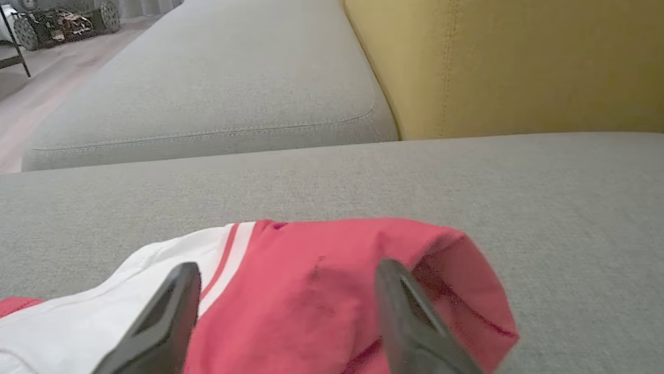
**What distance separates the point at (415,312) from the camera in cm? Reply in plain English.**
Estimated at 9 centimeters.

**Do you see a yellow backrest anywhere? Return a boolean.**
true

